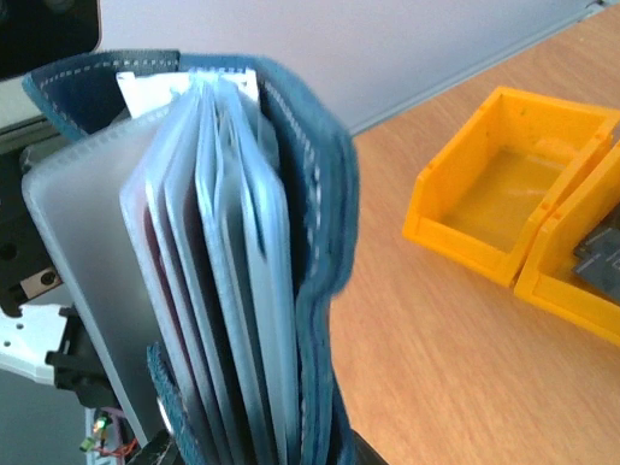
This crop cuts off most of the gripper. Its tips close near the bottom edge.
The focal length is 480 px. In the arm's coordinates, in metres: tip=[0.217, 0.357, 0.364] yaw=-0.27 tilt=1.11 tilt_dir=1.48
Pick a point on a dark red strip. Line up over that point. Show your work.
Dark red strip: pixel (163, 283)
Spot straight below the gripper: (257, 453)
Error right in the image ≈ 0.001 m
Error up in the image ≈ 0.013 m
Image right, in the arm's axes = (cos(yaw), sin(yaw)) = (cos(-0.27), sin(-0.27)) = (0.964, -0.267)
Image up, in the arm's axes = (-sin(yaw), cos(yaw)) = (0.267, 0.964)
Move = error right × image right + error up × image up = 0.001 × (0.964, -0.267) + 0.013 × (0.267, 0.964) = (0.004, 0.012) m
Target = tip + move = (0.217, 0.357) + (0.004, 0.012) = (0.221, 0.369) m
Distance to move = √(0.004² + 0.012²) = 0.013 m
Lined up to begin with (within 0.02 m)? 0.013 < 0.02, so yes
